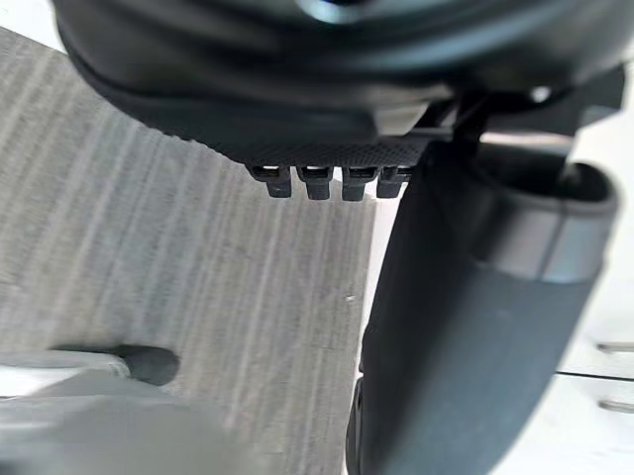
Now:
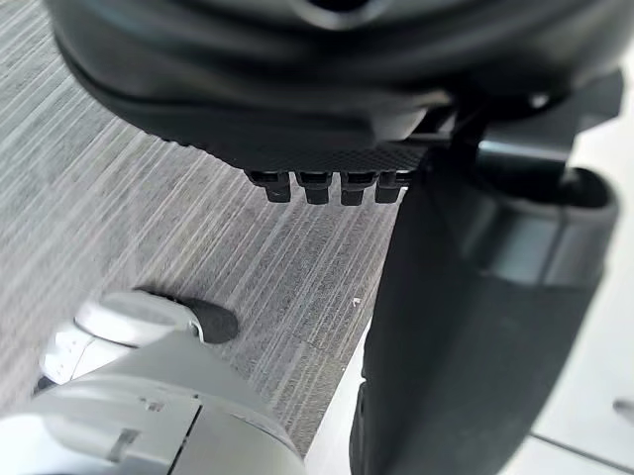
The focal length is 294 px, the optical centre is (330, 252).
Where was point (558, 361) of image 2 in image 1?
on the gripper
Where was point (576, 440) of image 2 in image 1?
[567, 364]
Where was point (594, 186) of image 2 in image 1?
on the gripper
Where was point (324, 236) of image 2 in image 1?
[310, 251]
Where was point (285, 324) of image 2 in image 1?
[302, 339]
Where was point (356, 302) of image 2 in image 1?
[350, 299]
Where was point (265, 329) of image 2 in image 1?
[288, 349]
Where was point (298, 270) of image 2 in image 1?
[298, 289]
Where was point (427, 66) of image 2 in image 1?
on the gripper
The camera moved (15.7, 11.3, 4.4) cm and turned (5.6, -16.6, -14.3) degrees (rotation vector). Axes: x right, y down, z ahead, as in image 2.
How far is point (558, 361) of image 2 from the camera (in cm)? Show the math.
Match in image 1: it moves with the camera, so can't triangulate
Depth by eye ≈ 4.5 cm
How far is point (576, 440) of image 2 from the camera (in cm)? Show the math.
Match in image 1: (567, 364)
Lens distortion: small
Without the rotation = (567, 364) rotated by (-5.6, 16.6, 14.3) degrees = (720, 541)
Parallax in x = 720 − 576 = 144 px
Pixels from centre = 720 − 330 = 390 px
Depth = (focal length × move right − pixels from centre × move ahead) / parallax = (294 × 15.7 − 390 × 4.4) / 144 = (4615.8 − 1716) / 144 = 2899.8 / 144 = 20.1 cm
